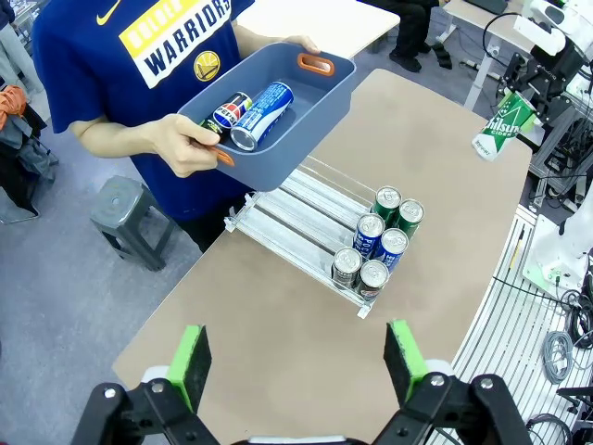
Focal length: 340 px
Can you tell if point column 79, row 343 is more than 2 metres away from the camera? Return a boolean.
false
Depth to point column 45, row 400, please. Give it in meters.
1.29 metres
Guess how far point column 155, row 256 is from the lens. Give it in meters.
1.60 metres
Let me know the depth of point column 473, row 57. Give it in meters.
2.49 metres
